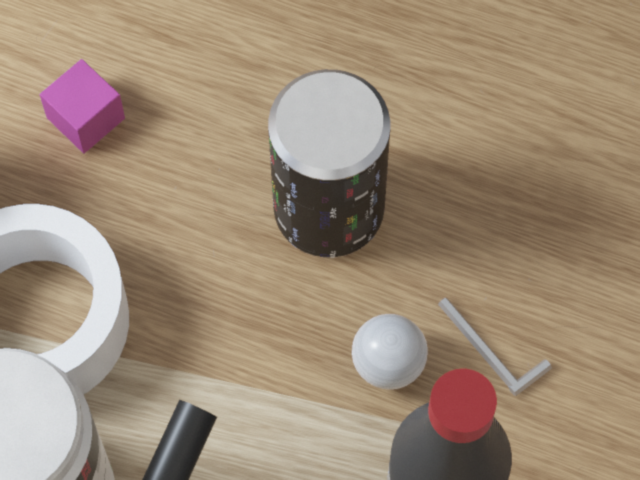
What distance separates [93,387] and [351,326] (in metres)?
0.153

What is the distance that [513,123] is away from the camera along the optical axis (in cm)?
119.1

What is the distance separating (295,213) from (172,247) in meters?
0.093

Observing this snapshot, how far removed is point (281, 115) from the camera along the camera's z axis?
1.058 meters

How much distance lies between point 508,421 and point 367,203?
0.150 meters

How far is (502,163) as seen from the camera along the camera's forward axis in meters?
1.181

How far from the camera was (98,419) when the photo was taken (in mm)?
1120

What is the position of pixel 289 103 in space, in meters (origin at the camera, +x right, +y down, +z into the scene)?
(-0.016, -0.074, 1.061)

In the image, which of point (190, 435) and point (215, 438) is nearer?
point (190, 435)

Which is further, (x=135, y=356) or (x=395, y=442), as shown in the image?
(x=135, y=356)

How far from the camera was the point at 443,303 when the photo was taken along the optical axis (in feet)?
3.743

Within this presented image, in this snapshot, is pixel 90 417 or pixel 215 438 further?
pixel 215 438

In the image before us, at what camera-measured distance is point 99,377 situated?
3.679ft

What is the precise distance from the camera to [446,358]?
1.135m

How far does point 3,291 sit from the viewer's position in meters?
1.151

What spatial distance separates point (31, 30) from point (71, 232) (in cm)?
16.7

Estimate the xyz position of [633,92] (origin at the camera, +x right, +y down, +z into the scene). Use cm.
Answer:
(19.1, -9.0, 119.8)
